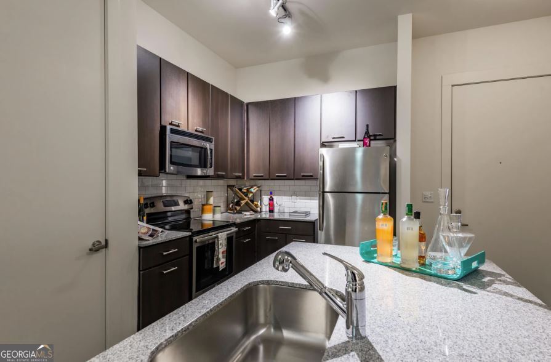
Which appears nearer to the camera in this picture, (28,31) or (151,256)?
(28,31)

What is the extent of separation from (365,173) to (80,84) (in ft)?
7.80

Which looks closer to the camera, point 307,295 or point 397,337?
point 397,337

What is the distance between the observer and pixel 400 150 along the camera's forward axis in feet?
8.79

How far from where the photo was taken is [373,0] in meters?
2.41

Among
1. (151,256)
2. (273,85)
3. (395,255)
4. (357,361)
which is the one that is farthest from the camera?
(273,85)

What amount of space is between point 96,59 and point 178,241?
4.30ft

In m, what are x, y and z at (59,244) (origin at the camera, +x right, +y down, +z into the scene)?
(-1.08, 0.32, 1.38)

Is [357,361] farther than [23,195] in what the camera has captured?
No

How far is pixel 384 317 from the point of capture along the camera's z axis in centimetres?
85

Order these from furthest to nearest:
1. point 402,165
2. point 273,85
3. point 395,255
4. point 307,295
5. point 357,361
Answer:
1. point 273,85
2. point 402,165
3. point 395,255
4. point 307,295
5. point 357,361

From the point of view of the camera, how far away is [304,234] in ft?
10.1

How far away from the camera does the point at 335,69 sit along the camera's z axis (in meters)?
3.46

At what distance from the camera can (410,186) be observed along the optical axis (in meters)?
2.89

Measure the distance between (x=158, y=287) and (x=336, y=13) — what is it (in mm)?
2809

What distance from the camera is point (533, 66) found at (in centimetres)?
267

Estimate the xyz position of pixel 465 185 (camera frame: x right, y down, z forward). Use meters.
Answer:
(1.98, 0.05, 2.88)

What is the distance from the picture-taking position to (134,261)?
178cm

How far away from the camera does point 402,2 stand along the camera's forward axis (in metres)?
2.44

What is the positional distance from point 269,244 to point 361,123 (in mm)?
1716

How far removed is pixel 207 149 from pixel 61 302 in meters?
1.76

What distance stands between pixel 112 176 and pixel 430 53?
3271 mm

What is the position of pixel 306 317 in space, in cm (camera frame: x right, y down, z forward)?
(12, 54, 109)
